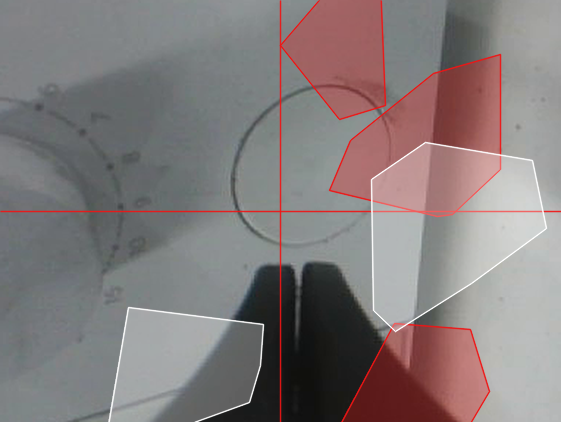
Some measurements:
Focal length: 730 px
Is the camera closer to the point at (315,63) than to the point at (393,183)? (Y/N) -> Y
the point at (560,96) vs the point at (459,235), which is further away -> point at (459,235)
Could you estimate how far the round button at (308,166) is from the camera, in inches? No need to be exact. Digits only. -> 6
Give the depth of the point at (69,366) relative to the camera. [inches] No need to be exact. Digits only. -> 6
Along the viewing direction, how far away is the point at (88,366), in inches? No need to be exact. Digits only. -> 6
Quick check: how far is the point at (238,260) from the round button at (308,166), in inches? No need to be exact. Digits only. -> 1
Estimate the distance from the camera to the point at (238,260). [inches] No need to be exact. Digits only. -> 6
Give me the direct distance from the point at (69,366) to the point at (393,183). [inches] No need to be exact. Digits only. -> 3
